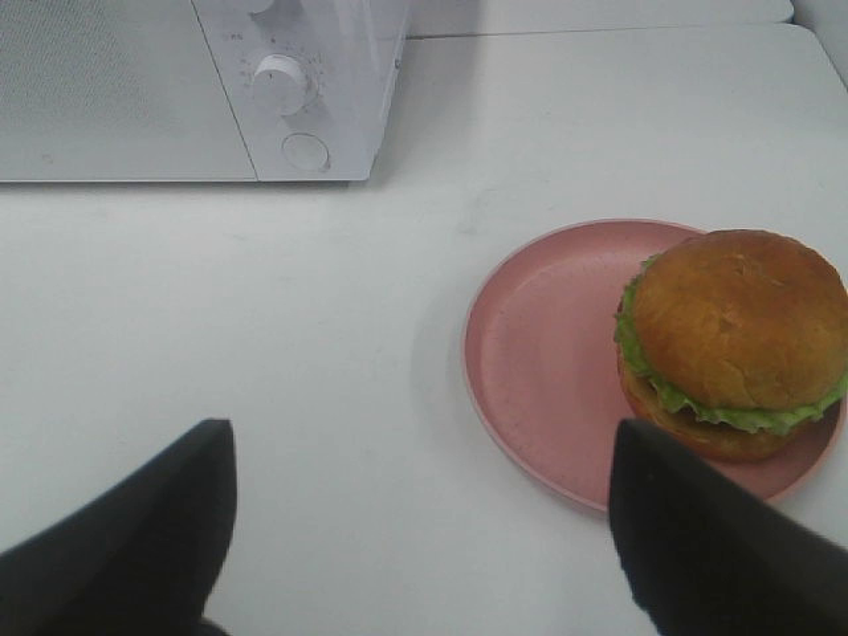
Input: If both were identical tools, which would look larger to this wrist camera, the burger at (736, 338) or the round button at (306, 150)?
Output: The burger.
Input: With x increasing to the right across the image, is the x-coordinate of the burger at (736, 338) less than that of the round button at (306, 150)?
Output: No.
Input: To approach the round button at (306, 150) from the side away from the burger at (736, 338), do I come in from the right or left, in the camera view?
Output: Left.
